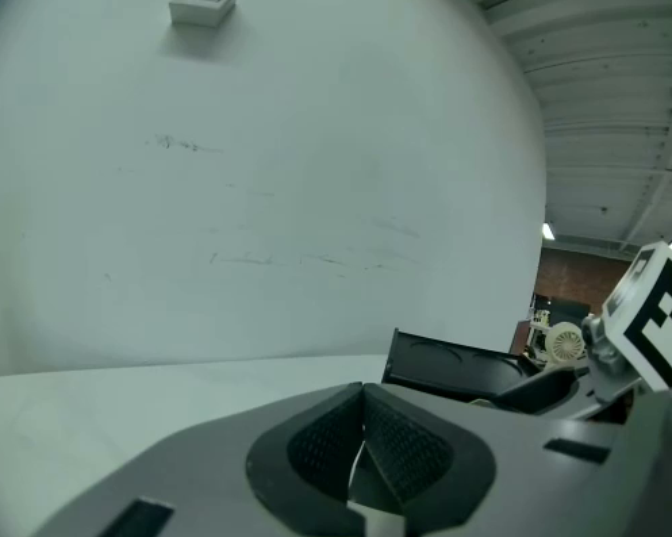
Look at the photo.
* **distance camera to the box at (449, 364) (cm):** 24.7
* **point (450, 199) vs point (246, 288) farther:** point (450, 199)
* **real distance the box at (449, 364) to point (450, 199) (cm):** 43.2
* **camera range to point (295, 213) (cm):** 32.2
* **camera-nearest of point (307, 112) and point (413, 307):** point (307, 112)
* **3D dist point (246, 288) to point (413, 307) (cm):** 37.5
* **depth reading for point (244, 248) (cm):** 29.7
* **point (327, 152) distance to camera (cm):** 32.9
